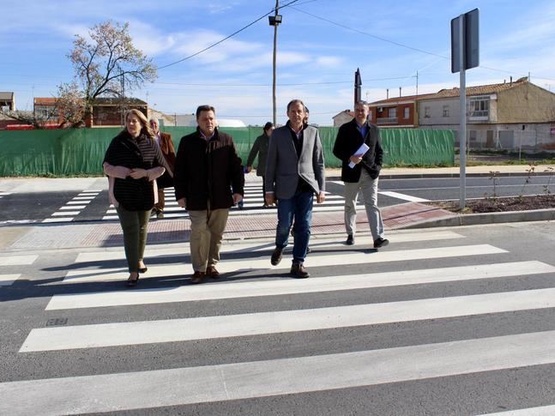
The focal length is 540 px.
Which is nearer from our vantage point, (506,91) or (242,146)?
(242,146)

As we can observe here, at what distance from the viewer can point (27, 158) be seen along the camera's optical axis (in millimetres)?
20836

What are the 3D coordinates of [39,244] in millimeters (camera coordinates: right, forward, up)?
(-3497, 7991, -543)

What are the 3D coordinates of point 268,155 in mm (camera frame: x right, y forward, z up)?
(-95, 6016, 580)

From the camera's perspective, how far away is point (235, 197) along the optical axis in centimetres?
589

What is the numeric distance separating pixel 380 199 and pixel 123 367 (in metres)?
10.3

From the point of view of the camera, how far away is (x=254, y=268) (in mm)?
6446

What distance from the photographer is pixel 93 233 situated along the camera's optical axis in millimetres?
8854

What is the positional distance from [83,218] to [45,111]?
14894mm

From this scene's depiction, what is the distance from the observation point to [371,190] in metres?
7.36

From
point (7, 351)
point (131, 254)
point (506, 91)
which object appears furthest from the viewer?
point (506, 91)

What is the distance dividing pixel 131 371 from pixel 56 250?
14.5 feet

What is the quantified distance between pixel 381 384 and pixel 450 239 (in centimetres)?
484

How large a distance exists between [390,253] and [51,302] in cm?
413

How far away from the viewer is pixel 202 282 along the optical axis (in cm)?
588

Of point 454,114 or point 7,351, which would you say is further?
point 454,114

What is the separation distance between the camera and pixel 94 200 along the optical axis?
1403 centimetres

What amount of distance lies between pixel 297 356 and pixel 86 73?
22.6 m

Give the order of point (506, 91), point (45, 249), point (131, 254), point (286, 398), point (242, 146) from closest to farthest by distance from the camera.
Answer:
1. point (286, 398)
2. point (131, 254)
3. point (45, 249)
4. point (242, 146)
5. point (506, 91)

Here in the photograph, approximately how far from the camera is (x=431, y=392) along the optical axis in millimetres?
3400

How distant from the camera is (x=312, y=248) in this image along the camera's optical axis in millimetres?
7550

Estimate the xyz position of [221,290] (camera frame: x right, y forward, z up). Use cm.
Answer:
(-57, 559, -85)

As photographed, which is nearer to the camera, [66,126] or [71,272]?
[71,272]
